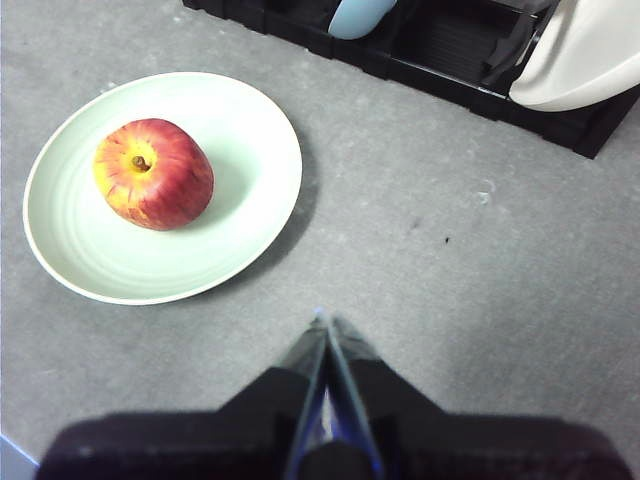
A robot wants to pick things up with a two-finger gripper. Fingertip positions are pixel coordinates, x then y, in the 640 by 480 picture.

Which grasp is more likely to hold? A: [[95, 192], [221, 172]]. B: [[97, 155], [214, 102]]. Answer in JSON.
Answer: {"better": "A", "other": "slips"}

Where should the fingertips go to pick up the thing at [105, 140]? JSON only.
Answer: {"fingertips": [[95, 214], [217, 149]]}

